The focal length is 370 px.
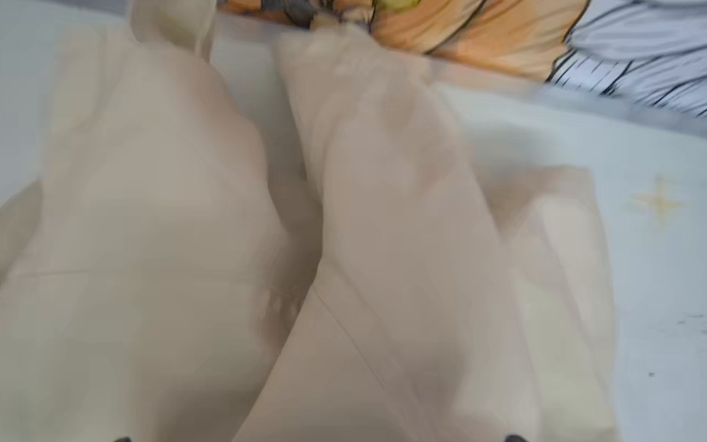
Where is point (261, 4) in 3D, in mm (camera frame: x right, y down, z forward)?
(-66, -141, 266)

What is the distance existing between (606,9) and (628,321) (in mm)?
175

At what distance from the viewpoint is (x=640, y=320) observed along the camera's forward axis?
238 mm

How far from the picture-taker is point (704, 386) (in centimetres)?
23.3

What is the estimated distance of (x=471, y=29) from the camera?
265 mm

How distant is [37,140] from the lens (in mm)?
206

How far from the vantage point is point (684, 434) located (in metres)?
0.22

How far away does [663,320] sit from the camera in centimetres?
24.0

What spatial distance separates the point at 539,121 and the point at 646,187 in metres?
0.08

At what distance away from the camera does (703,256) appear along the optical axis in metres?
0.26

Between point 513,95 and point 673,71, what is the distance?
104 millimetres

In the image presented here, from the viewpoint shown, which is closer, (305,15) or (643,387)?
(643,387)

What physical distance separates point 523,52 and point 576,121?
5.8cm

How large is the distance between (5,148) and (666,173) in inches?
16.51

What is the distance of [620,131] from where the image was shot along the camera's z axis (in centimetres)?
27.4

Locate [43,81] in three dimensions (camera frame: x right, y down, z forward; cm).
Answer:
(-19.2, -8.0, 21.7)

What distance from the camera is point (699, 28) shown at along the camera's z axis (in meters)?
0.25

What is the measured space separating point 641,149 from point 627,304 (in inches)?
3.99

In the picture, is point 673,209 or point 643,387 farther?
point 673,209

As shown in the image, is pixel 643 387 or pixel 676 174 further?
pixel 676 174

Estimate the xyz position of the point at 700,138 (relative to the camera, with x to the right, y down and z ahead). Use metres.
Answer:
(0.238, -0.051, 0.283)
